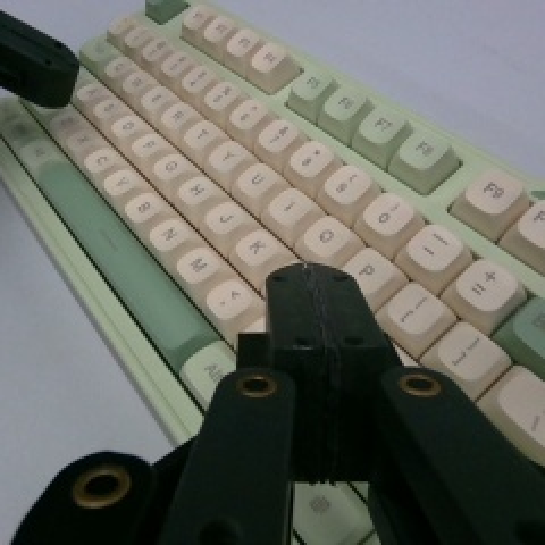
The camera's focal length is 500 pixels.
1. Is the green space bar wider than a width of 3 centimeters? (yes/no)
No.
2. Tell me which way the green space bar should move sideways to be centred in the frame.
right
